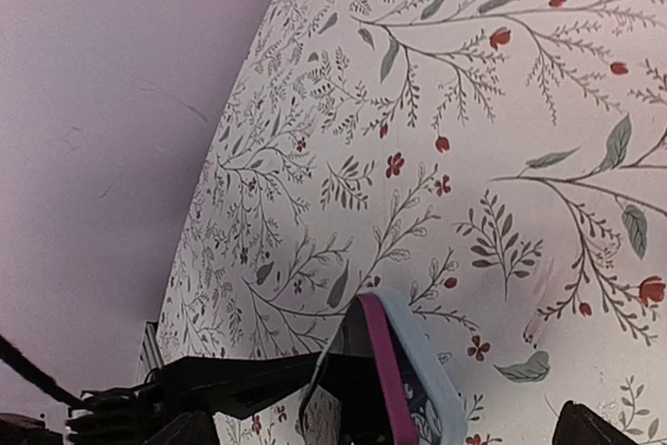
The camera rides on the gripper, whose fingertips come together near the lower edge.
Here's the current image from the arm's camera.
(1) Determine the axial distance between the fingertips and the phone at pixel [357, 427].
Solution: 38 mm.
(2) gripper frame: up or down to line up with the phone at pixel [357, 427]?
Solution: Down.
